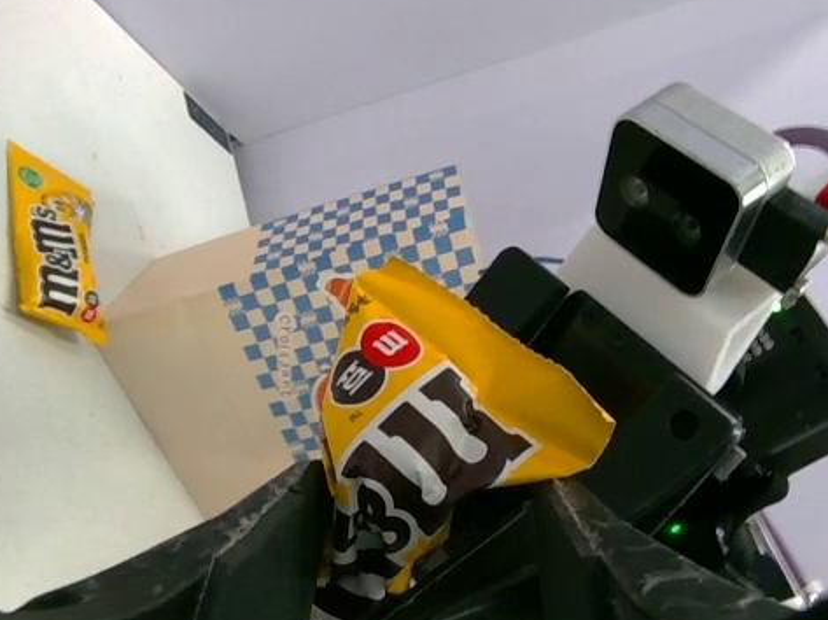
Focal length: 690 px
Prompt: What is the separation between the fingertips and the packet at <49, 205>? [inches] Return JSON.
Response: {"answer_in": 17.4}

